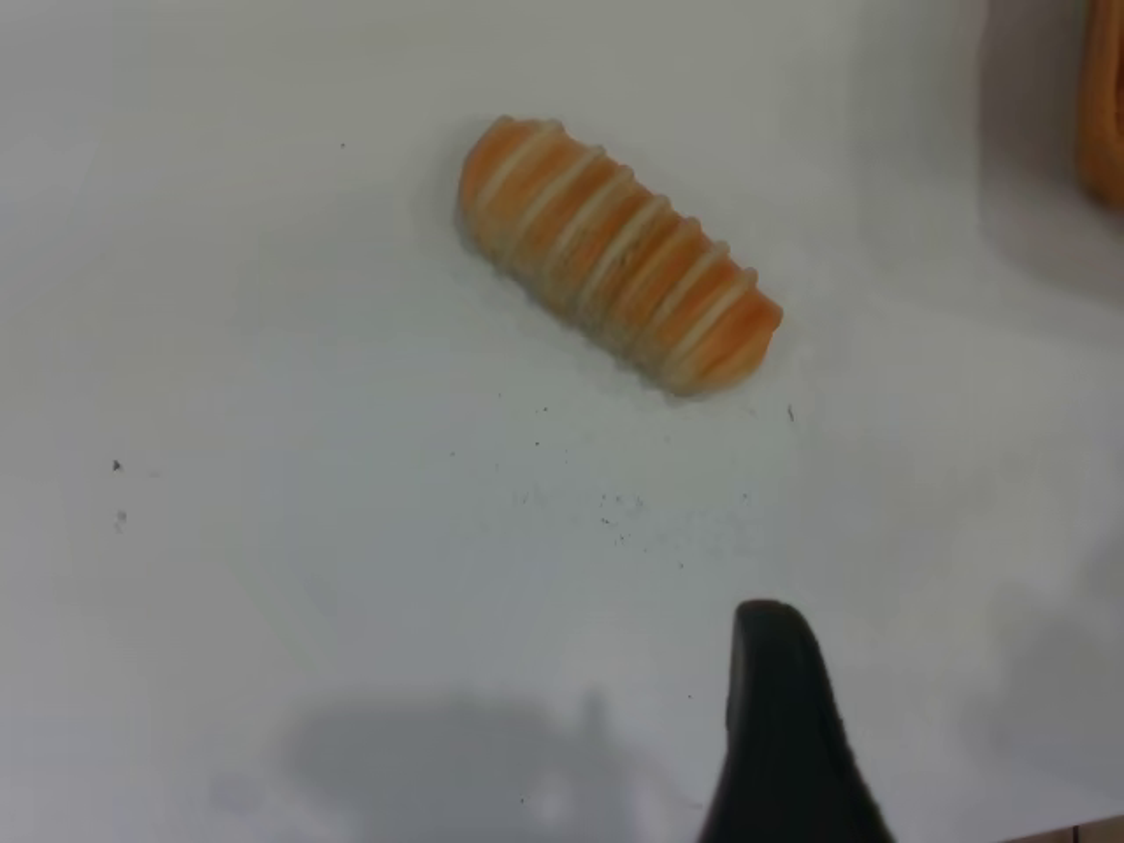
> What's the spatial distance between the bare desk @ (266, 352) and the long bread @ (619, 255)?
A. 0.021 meters
B. 0.148 meters
C. 0.078 meters
D. 0.041 meters
B
> How wide does the hand have to open to take the long bread @ (619, 255)?
A. 0.375 meters
B. 0.207 meters
C. 0.063 meters
D. 0.114 meters
C
> What's your best estimate of how long the long bread @ (619, 255) is?
A. 0.087 meters
B. 0.144 meters
C. 0.031 meters
D. 0.052 meters
B
> The bare desk @ (266, 352) — depth?
A. 0.436 meters
B. 0.617 meters
A
